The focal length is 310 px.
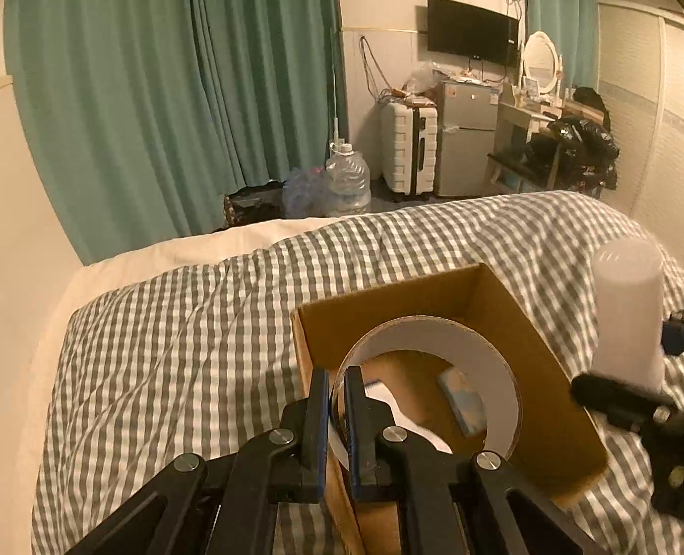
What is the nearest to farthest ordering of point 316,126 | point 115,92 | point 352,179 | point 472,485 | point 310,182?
1. point 472,485
2. point 115,92
3. point 352,179
4. point 310,182
5. point 316,126

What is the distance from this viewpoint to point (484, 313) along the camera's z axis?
0.901ft

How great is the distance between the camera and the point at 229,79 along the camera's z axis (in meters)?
1.629

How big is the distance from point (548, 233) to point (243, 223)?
172.3 cm

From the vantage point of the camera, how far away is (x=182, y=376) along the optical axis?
11.47 inches

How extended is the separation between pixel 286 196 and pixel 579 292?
1.676 meters

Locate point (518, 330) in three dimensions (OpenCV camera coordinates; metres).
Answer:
(0.150, 0.042, 0.226)

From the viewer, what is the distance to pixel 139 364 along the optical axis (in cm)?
29.9

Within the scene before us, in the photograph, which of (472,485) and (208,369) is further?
(208,369)

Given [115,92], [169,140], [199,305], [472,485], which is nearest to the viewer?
[472,485]

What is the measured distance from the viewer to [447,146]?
1.703 meters

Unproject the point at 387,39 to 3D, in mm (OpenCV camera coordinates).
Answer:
(310, -1586, 1558)

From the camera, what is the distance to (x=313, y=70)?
5.617ft

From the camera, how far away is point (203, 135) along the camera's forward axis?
5.313 feet

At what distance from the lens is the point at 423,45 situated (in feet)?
5.165

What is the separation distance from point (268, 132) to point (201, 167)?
25.79 inches

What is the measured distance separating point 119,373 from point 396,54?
218.6cm

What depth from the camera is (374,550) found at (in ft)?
0.586

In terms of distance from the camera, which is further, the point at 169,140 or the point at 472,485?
the point at 169,140

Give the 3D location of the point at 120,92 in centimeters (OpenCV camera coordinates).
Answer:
(-78.6, -69.2, 73.6)

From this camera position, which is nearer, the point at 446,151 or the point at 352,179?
the point at 352,179

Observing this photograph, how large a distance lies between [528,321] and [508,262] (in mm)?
165

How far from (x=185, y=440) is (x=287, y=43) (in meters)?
2.132
